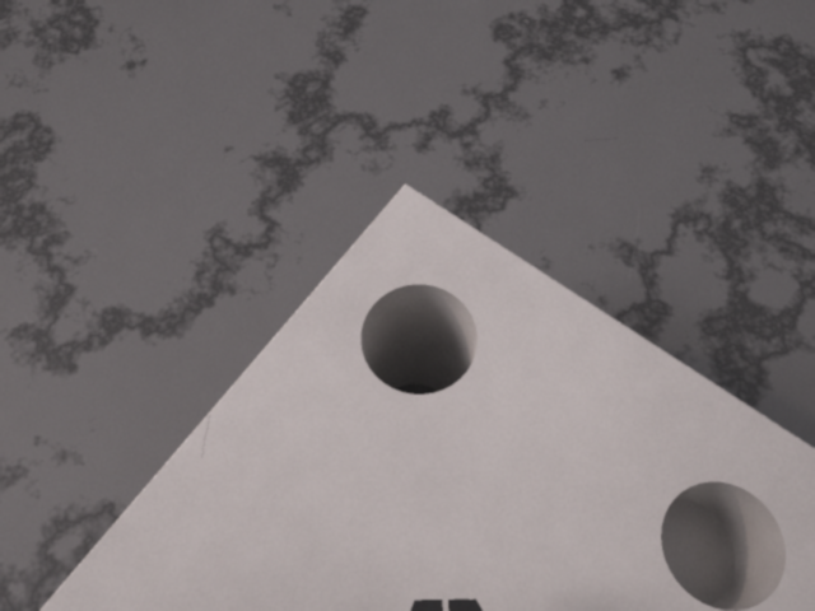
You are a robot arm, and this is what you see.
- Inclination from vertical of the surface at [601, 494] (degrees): 90
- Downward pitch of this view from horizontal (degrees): 68
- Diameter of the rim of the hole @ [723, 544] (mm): 22
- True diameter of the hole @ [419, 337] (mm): 23
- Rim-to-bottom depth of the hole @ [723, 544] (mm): 22
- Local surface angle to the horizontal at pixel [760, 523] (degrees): 90
